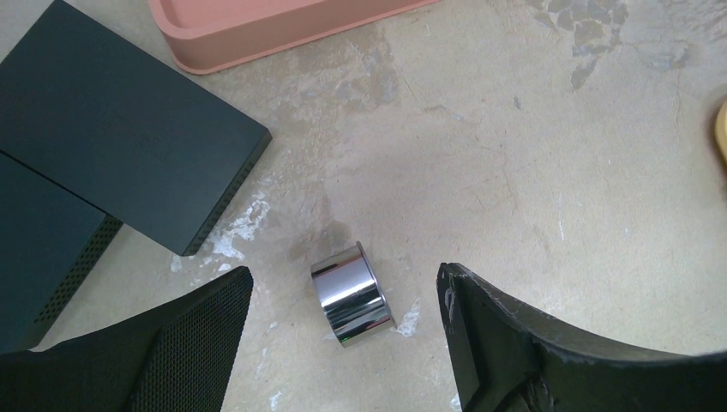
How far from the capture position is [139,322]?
8.8 centimetres

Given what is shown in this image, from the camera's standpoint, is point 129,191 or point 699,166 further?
point 699,166

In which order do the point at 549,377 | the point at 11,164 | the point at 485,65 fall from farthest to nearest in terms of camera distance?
1. the point at 485,65
2. the point at 11,164
3. the point at 549,377

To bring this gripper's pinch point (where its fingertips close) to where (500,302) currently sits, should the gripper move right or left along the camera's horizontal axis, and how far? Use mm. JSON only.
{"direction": "right", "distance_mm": 46}

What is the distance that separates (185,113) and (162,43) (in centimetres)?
7.0

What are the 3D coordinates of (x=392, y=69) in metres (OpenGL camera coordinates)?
(0.018, 0.108, -0.285)

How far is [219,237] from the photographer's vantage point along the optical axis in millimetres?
258

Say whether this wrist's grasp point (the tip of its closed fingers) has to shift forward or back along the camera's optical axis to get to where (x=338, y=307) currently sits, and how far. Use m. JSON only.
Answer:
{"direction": "forward", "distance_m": 0.065}

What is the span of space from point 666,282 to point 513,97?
0.642 feet

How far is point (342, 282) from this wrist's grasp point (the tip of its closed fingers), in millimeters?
71

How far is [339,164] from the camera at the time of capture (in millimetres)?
273

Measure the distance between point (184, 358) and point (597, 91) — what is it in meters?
0.347

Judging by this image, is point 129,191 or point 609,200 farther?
point 609,200

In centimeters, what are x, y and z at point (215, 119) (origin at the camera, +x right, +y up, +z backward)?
(-10.1, 5.8, -24.0)

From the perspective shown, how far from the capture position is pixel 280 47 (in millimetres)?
272

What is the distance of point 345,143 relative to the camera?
27.5 centimetres

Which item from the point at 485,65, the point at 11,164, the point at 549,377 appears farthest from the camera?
the point at 485,65

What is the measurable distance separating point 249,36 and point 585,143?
0.270 metres

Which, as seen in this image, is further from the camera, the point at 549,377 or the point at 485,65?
the point at 485,65

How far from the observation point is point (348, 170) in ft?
0.898

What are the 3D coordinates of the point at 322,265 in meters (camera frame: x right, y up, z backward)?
(-0.029, -0.035, -0.227)

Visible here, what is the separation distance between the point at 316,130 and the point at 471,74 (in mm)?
132

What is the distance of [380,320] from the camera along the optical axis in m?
0.215

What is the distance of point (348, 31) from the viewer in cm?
28.3

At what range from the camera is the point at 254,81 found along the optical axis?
27.1cm

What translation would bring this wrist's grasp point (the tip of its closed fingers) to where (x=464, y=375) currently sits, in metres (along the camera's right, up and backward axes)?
(0.042, -0.035, 0.018)

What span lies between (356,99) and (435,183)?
0.087 meters
